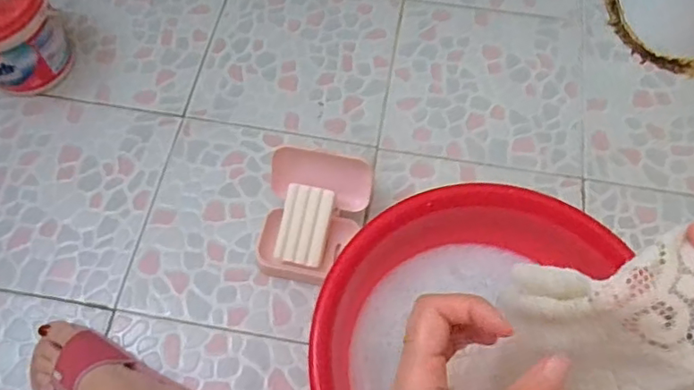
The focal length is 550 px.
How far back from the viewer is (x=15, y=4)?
2.367 feet

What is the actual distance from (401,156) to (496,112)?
0.541ft

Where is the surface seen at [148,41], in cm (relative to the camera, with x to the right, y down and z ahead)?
(-31.2, -24.1, 86.8)

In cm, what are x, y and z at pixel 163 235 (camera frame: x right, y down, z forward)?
(-24.6, 5.4, 74.0)

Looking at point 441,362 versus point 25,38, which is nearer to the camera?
point 441,362

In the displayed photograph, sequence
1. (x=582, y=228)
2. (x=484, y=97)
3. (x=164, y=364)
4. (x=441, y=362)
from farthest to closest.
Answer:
(x=484, y=97) → (x=164, y=364) → (x=582, y=228) → (x=441, y=362)

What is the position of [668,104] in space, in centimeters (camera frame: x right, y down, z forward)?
(48.0, -13.5, 82.5)

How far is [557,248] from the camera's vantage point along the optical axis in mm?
621

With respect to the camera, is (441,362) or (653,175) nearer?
(441,362)

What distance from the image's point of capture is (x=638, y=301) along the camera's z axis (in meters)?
0.26

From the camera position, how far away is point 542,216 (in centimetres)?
61.4

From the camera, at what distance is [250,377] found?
66.3 centimetres

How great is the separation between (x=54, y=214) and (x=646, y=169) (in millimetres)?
825

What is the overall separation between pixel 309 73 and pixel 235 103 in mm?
124

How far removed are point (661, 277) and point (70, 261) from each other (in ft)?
2.25

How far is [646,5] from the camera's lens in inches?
34.37

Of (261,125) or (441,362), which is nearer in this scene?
(441,362)

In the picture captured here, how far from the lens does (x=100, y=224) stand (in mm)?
743

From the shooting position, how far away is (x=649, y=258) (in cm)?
27.3

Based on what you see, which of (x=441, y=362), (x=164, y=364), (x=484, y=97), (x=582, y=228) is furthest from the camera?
(x=484, y=97)

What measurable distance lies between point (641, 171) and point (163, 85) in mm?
711

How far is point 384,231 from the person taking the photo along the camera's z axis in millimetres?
602

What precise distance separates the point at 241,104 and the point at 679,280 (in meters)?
0.67
